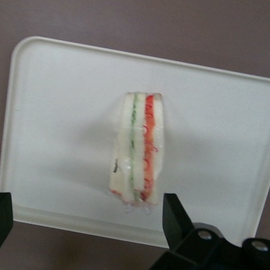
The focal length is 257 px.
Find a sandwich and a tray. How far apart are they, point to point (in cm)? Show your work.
Sandwich: at (140, 152), depth ≈ 29.6 cm
Tray: at (61, 118), depth ≈ 35.6 cm
Difference in the image plane ≈ 10.9 cm
Depth difference = 35.6 - 29.6 = 6.0 cm
Total distance = √(difference in the image plane² + depth difference²) = √(10.9² + 6.0²) = 12.4 cm
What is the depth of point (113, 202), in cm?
37.2
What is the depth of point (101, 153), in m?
0.361
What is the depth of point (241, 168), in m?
0.357
